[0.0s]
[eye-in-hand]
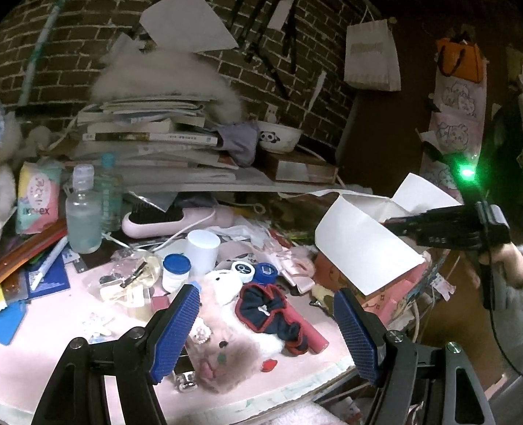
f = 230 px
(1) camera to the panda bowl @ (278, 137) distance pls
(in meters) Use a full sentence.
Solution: By my estimate, the panda bowl @ (278, 137) is 0.444 m from the camera.
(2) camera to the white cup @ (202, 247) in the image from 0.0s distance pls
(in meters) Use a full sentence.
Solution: The range from the camera to the white cup @ (202, 247) in the image from 0.0s is 0.234 m.
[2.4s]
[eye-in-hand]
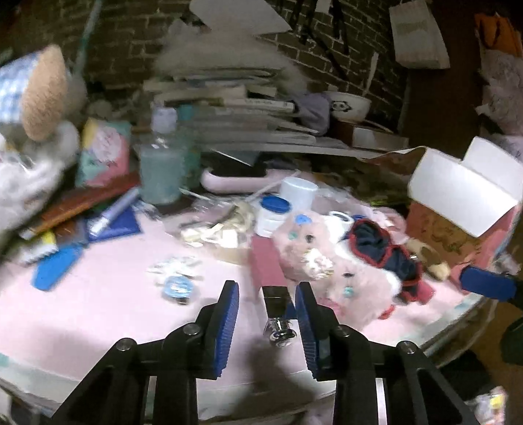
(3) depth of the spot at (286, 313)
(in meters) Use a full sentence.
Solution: In camera coordinates, the spot at (286, 313) has a depth of 0.114 m.
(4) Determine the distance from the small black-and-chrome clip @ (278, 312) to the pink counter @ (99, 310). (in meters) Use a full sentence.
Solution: The pink counter @ (99, 310) lies at a distance from the small black-and-chrome clip @ (278, 312) of about 0.108 m.
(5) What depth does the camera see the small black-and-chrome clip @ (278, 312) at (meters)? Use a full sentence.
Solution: The camera sees the small black-and-chrome clip @ (278, 312) at a depth of 0.115 m.
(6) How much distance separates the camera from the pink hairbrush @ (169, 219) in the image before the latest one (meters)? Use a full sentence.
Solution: From where the picture was taken, the pink hairbrush @ (169, 219) in the image before the latest one is about 0.302 m away.
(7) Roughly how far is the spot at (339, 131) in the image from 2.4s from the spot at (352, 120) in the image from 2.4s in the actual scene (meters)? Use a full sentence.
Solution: Measured point to point, the spot at (339, 131) in the image from 2.4s and the spot at (352, 120) in the image from 2.4s are 0.041 m apart.
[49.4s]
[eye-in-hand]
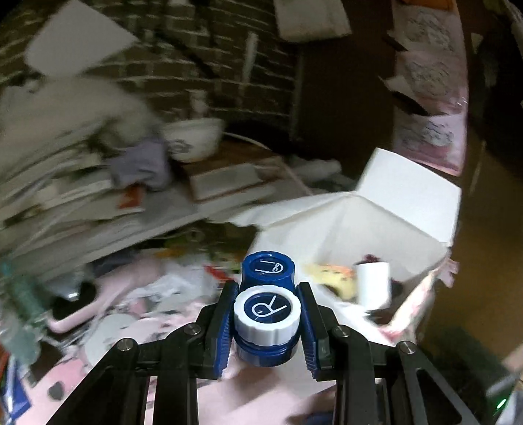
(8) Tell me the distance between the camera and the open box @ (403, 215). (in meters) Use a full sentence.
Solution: The open box @ (403, 215) appears at a camera distance of 0.231 m.
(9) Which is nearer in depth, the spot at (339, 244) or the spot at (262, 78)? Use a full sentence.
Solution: Of the spot at (339, 244) and the spot at (262, 78), the lower depth value goes to the spot at (339, 244).
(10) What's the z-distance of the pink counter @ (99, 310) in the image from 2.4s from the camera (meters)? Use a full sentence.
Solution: Seen from the camera, the pink counter @ (99, 310) in the image from 2.4s lies at a depth of 0.099 m.
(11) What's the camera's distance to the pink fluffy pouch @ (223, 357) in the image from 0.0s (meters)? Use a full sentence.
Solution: The camera sees the pink fluffy pouch @ (223, 357) in the image from 0.0s at a depth of 0.136 m.
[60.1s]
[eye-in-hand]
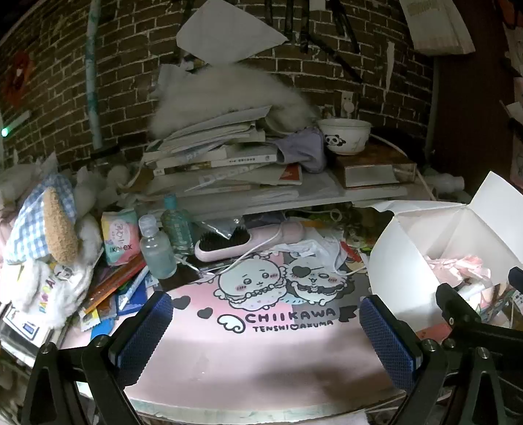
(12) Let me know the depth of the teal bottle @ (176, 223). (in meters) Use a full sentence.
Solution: The distance from the camera to the teal bottle @ (176, 223) comes out to 0.357 m.
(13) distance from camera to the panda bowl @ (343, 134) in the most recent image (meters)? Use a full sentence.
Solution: The distance between the lens and the panda bowl @ (343, 134) in the most recent image is 0.378 m.
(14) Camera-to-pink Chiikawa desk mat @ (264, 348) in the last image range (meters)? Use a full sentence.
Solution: The pink Chiikawa desk mat @ (264, 348) in the last image lies at roughly 0.234 m from the camera.
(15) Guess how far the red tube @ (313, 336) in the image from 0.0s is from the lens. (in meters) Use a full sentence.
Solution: The estimated depth of the red tube @ (313, 336) in the image from 0.0s from the camera is 0.199 m.
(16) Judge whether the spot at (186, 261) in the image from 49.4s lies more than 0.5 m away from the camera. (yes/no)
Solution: No.
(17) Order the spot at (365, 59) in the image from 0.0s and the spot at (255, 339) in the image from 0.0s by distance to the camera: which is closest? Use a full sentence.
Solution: For the spot at (365, 59) in the image from 0.0s versus the spot at (255, 339) in the image from 0.0s, closer to the camera is the spot at (255, 339) in the image from 0.0s.
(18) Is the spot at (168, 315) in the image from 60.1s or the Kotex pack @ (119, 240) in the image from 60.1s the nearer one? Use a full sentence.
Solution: Out of the spot at (168, 315) in the image from 60.1s and the Kotex pack @ (119, 240) in the image from 60.1s, closest to the camera is the spot at (168, 315) in the image from 60.1s.
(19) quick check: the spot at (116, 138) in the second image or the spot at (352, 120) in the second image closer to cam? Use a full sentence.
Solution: Weighing the spot at (116, 138) in the second image against the spot at (352, 120) in the second image for camera distance, the nearer is the spot at (116, 138) in the second image.
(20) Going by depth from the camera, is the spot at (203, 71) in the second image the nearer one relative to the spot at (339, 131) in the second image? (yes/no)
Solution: Yes.
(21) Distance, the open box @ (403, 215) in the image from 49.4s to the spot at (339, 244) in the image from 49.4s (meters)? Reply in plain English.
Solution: Straight-line distance, the open box @ (403, 215) in the image from 49.4s to the spot at (339, 244) in the image from 49.4s: 0.101 m.
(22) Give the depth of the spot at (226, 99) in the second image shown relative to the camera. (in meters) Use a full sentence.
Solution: Measured from the camera, the spot at (226, 99) in the second image shown is 0.350 m away.
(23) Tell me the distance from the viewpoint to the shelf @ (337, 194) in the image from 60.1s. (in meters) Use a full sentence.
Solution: Seen from the camera, the shelf @ (337, 194) in the image from 60.1s lies at a depth of 0.382 m.
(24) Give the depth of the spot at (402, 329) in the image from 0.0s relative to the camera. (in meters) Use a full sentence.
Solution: The spot at (402, 329) in the image from 0.0s is at a depth of 0.264 m.
